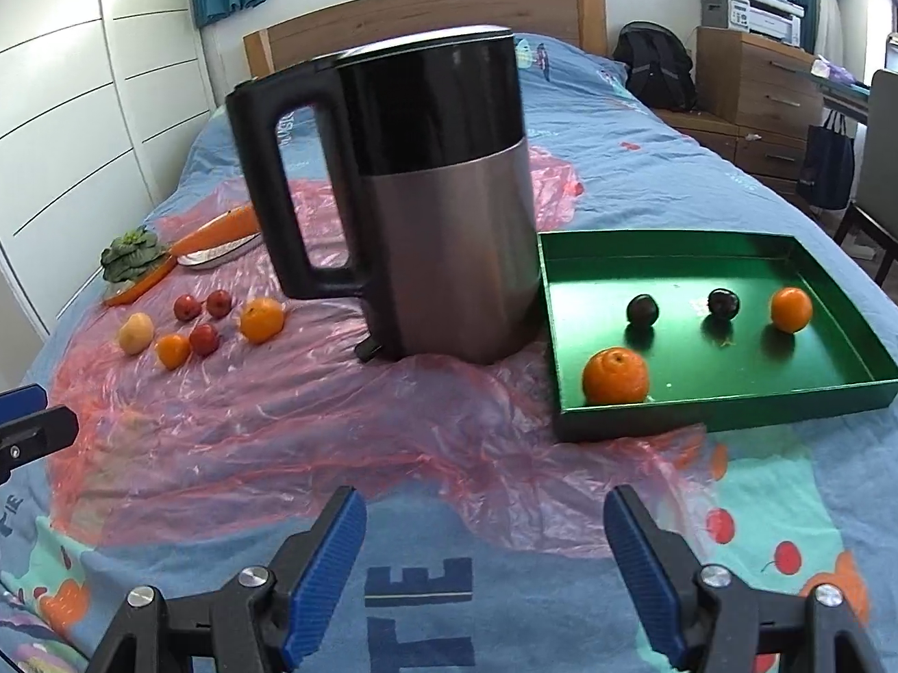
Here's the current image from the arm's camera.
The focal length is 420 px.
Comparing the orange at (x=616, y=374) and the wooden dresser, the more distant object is the wooden dresser.
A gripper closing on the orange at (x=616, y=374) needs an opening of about 4.2 centimeters.
